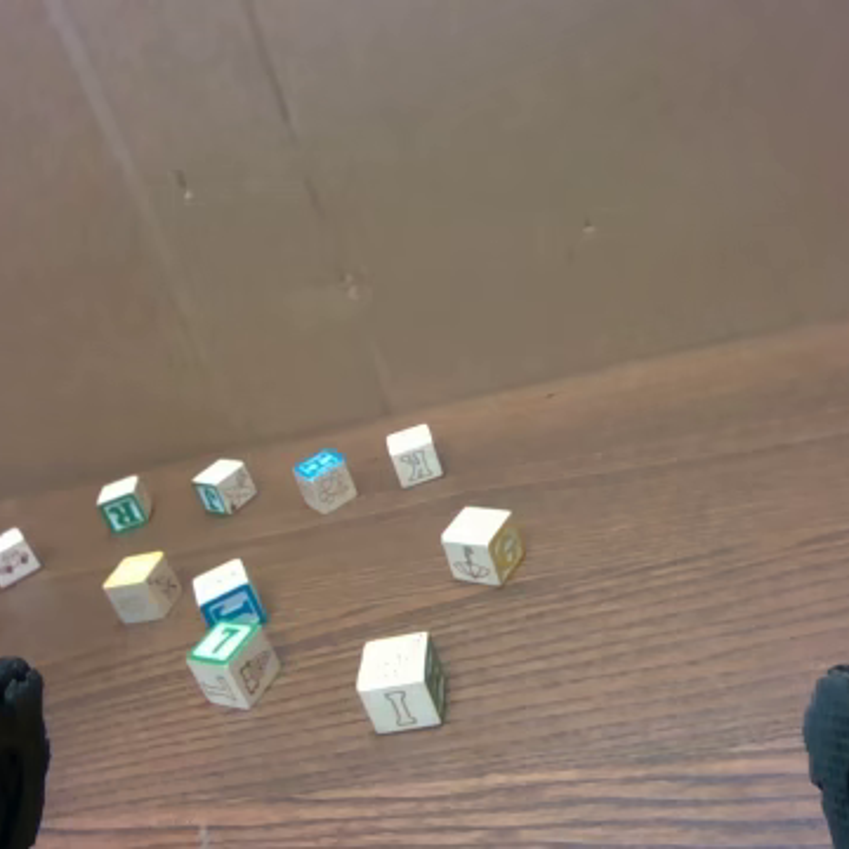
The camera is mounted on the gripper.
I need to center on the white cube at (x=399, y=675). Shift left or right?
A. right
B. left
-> B. left
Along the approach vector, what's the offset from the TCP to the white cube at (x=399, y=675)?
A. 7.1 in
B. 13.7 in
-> A. 7.1 in
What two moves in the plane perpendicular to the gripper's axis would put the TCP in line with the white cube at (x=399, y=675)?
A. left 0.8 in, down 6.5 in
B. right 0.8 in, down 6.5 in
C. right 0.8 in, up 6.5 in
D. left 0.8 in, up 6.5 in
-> A. left 0.8 in, down 6.5 in
